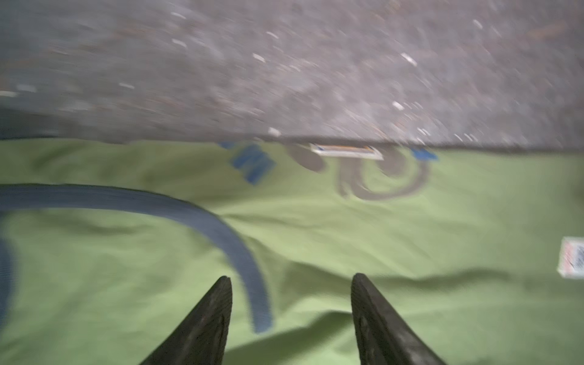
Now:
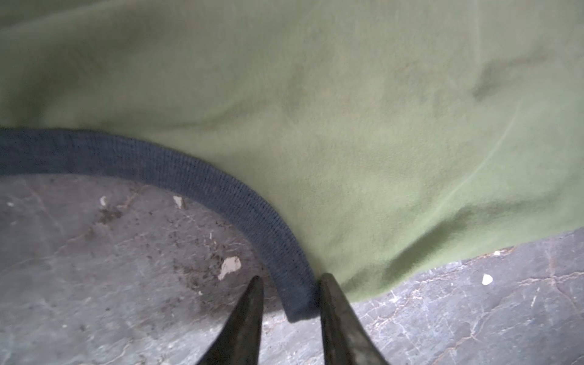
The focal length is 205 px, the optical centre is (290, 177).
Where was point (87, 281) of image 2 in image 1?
out of view
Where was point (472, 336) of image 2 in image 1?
out of view
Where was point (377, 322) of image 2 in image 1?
out of view
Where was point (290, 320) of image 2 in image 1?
out of view
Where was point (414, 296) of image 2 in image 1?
out of view
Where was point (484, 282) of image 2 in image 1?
out of view
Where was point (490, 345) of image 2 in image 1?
out of view
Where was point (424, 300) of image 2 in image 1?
out of view
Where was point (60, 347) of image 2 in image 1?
out of view
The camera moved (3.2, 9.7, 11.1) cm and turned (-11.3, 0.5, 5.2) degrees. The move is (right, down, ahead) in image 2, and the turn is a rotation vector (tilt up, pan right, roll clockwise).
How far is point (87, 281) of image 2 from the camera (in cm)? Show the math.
Match in image 1: out of view, so can't triangulate
Estimated depth ≈ 8.9 cm
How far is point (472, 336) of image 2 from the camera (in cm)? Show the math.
Match in image 1: out of view, so can't triangulate
Estimated depth ≈ 13.2 cm
